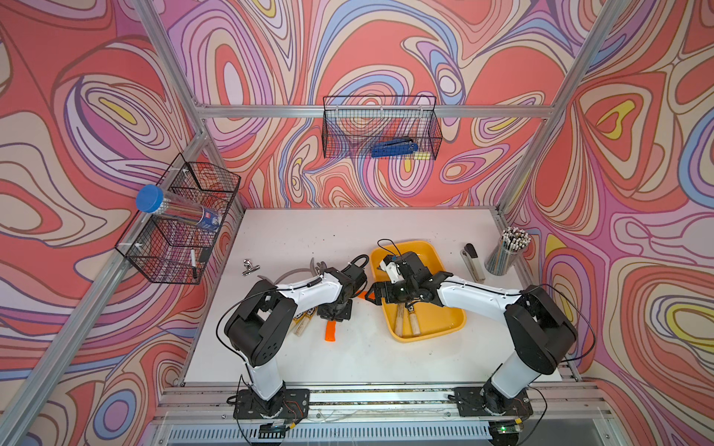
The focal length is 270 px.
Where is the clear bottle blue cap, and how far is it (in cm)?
(151, 199), 63.4 cm
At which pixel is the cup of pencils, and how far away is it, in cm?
(513, 240), 88.3 cm
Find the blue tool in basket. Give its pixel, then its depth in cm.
(407, 145), 88.1 cm
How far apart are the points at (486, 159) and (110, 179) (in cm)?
118.7
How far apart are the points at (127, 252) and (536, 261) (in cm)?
126.6
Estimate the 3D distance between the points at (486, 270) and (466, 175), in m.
0.406
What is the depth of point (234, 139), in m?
1.003
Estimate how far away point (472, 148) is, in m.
1.042
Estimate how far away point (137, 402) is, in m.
0.678
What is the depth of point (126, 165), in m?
0.652
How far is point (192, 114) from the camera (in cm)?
89.0
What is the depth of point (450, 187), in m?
1.194
